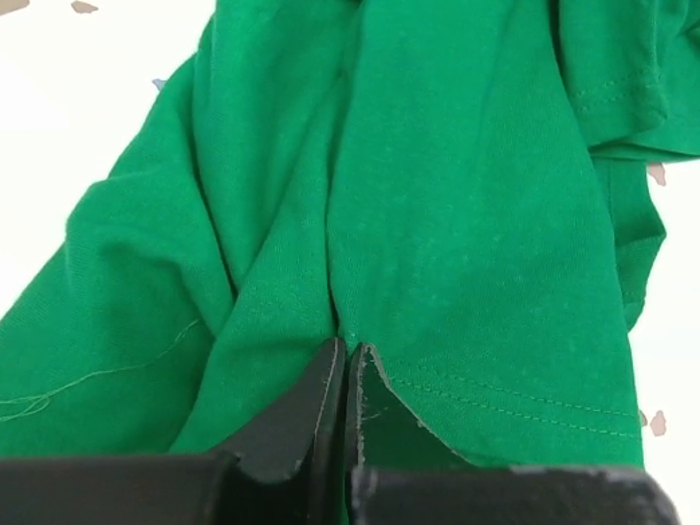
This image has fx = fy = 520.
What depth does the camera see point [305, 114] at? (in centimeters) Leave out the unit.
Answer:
17.3
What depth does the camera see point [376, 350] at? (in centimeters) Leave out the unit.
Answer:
13.5
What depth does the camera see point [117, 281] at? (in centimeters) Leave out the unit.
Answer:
13.7
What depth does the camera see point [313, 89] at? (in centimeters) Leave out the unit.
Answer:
17.6
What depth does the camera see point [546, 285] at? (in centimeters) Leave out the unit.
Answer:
15.6
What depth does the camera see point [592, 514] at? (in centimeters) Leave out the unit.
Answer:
3.1
